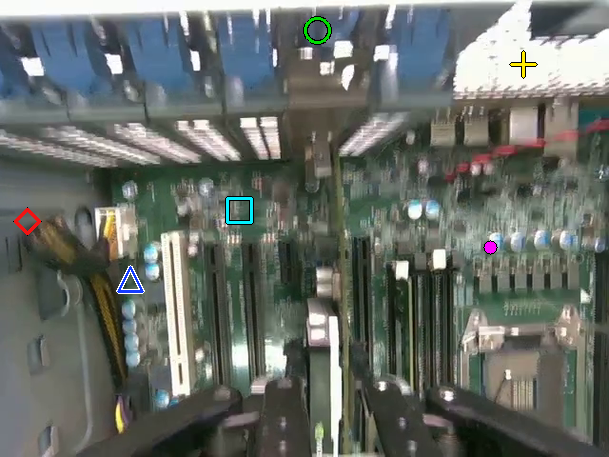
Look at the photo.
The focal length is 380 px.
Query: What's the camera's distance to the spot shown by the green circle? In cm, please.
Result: 9.2
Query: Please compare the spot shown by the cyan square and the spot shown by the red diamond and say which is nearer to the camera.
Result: spot shown by the red diamond
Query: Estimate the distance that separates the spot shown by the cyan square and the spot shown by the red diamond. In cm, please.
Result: 9.7
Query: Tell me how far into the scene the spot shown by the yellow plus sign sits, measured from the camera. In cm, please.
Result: 13.4
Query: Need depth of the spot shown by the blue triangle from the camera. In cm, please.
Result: 21.0
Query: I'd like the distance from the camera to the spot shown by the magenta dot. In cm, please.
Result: 21.5
